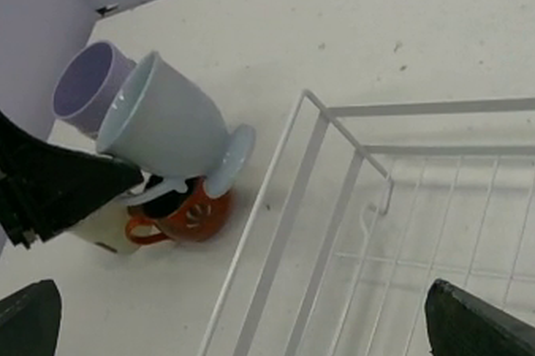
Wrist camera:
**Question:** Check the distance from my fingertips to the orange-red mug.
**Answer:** That's about 0.427 metres.

